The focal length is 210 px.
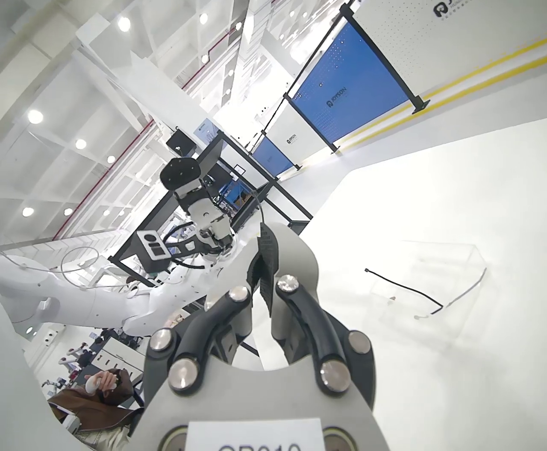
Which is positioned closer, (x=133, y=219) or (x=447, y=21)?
(x=447, y=21)

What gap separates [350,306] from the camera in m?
0.345

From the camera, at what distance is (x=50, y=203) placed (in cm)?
347.6

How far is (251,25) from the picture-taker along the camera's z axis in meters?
3.945

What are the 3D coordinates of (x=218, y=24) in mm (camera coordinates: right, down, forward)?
(-966, -4087, 3882)

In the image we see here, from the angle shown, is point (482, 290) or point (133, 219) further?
point (133, 219)

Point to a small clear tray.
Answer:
(457, 260)

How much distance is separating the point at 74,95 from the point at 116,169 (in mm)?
1500

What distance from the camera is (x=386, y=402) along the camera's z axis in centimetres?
21.5

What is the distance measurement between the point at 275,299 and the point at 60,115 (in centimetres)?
448.1

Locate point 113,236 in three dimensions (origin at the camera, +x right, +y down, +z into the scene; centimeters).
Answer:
(-343.5, 26.5, 457.9)

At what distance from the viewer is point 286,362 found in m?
0.351

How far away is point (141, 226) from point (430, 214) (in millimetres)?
919

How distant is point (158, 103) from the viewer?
2982 mm

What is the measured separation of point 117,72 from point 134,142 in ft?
4.970

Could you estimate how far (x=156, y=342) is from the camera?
0.222ft

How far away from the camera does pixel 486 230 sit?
0.829ft

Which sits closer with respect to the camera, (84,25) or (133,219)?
(84,25)
